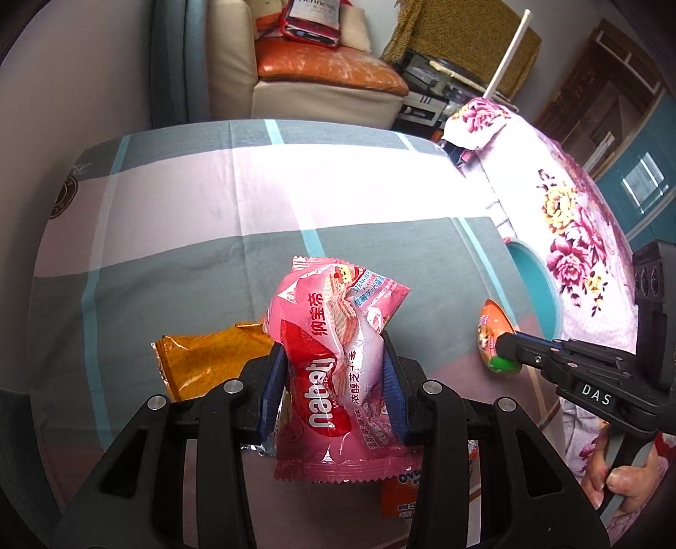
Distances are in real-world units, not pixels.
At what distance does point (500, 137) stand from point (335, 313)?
73.1 centimetres

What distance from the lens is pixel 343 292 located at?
0.11 meters

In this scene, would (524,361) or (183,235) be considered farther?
(183,235)

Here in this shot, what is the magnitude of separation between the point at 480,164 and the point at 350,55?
0.74m

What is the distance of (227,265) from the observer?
0.20 meters

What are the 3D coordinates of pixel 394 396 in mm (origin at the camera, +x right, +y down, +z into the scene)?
(23, 44, 84)

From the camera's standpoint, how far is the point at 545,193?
1.465 ft

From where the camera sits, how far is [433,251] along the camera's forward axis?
0.876 ft

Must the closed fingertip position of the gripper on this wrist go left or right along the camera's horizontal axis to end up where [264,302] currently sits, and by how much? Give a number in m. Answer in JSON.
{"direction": "left", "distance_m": 0.051}

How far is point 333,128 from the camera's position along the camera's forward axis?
331mm

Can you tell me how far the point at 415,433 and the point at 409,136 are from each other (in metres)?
0.44

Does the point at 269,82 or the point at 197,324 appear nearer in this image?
the point at 197,324

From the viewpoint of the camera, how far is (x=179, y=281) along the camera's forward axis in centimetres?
18.3

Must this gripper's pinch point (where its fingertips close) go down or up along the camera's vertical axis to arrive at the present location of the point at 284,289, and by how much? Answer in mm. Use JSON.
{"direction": "up", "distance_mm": 28}

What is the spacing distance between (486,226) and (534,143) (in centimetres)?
46.3

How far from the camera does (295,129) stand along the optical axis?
309mm

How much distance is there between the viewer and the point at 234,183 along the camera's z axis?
24.2cm

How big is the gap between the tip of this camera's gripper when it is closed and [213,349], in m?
0.07

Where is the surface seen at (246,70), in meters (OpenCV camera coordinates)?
(-0.276, -0.672, 0.624)

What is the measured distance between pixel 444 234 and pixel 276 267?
0.654 feet

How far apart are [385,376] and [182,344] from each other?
0.12 meters

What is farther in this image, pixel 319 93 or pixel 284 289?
pixel 319 93

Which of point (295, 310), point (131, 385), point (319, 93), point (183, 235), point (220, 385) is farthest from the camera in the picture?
point (319, 93)

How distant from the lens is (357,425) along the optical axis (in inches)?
3.55

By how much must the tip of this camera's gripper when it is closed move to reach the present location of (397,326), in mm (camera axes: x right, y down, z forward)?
(57, 9, 84)

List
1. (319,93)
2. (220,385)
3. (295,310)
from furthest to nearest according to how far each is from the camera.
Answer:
(319,93), (295,310), (220,385)

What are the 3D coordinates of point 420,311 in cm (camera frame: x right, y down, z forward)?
(8.2, 3.4, 22.8)
